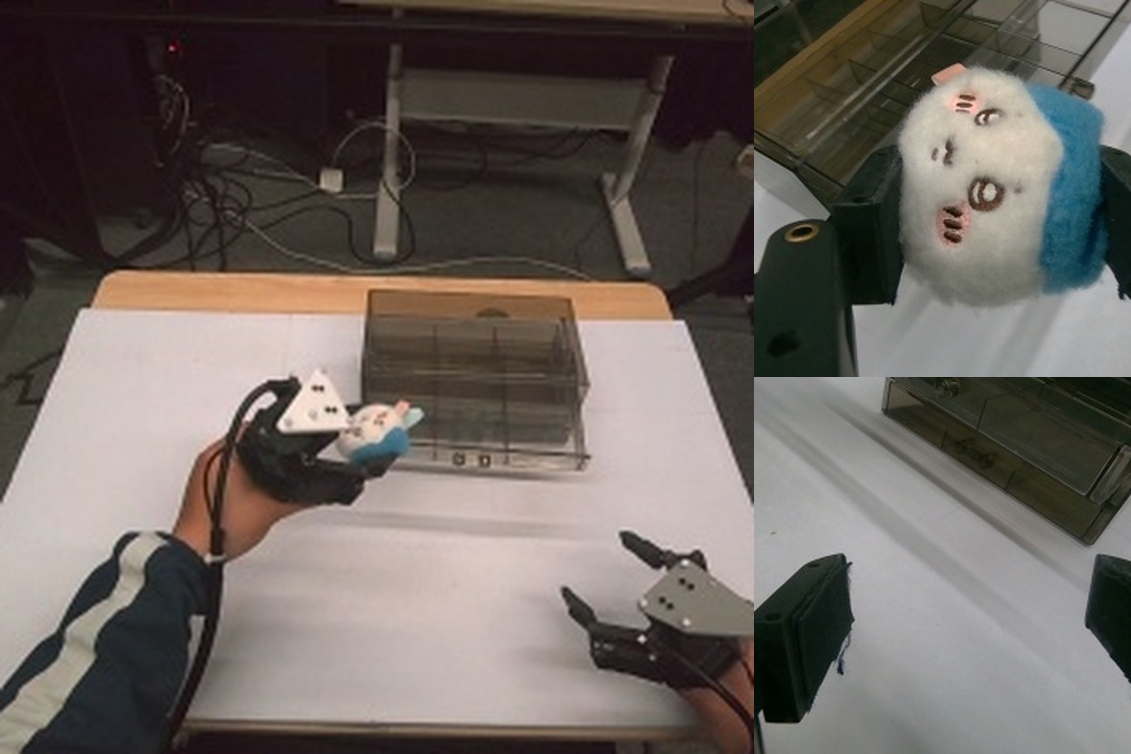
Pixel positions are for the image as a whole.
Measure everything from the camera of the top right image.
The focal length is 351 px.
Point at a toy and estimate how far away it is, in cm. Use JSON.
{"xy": [999, 186], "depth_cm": 7.6}
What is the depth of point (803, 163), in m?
0.15
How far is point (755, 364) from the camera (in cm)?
4.4
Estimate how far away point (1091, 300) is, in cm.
20.7
